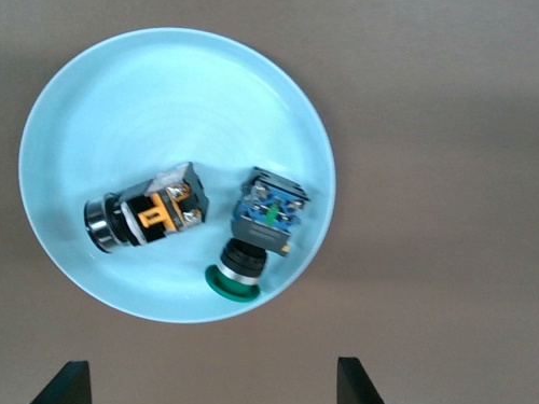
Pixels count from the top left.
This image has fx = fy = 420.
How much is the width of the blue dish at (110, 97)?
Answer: 18.4 cm
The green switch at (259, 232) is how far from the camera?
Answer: 24.7 cm
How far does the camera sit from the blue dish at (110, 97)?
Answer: 24.3 cm
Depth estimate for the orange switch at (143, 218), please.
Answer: 23.4 cm
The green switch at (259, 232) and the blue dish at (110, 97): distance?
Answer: 11.7 cm
